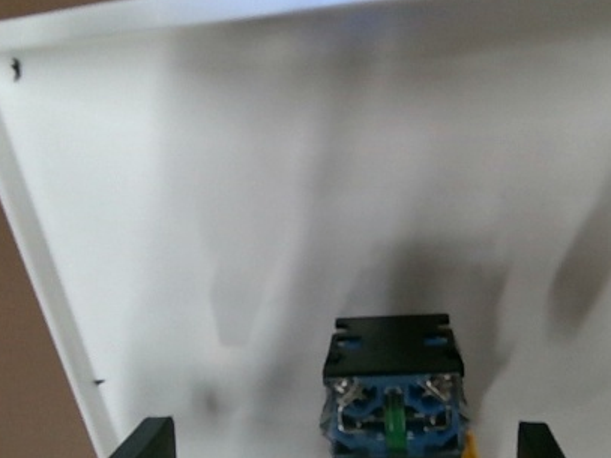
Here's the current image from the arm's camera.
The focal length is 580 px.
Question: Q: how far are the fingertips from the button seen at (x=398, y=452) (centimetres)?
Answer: The gap between the jaw tips and the button seen at (x=398, y=452) is about 2.4 centimetres.

